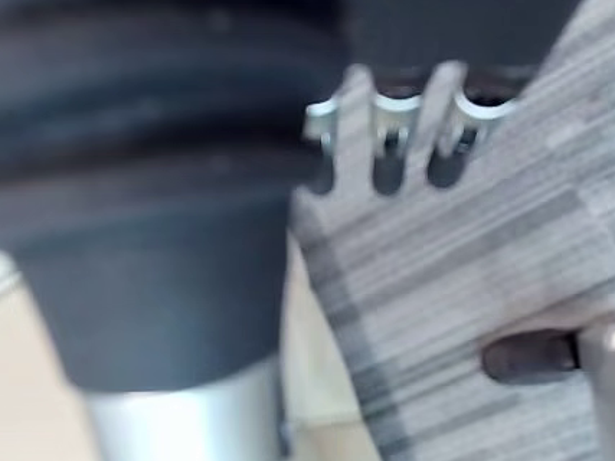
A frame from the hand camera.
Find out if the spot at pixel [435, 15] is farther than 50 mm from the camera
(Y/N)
Y
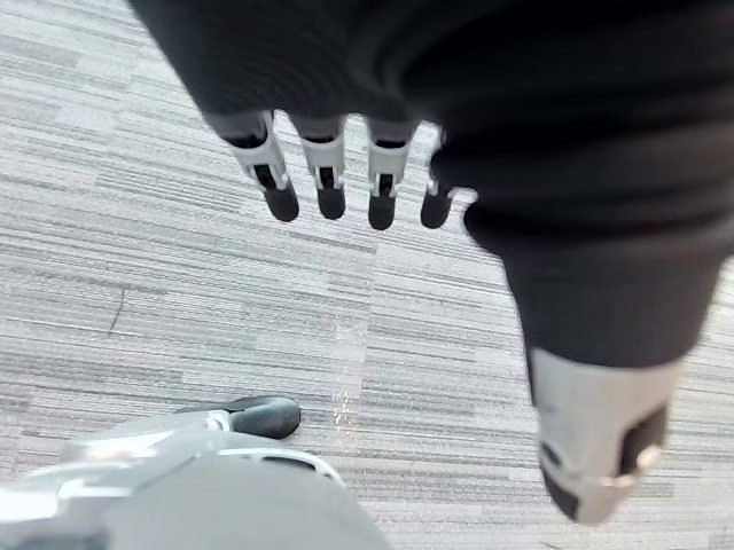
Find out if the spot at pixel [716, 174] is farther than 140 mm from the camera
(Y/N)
N
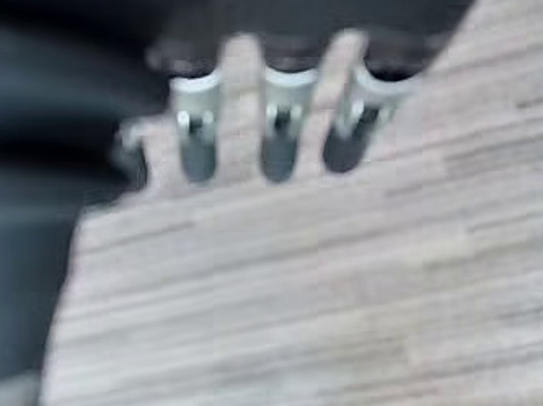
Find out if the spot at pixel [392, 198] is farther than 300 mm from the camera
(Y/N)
Y
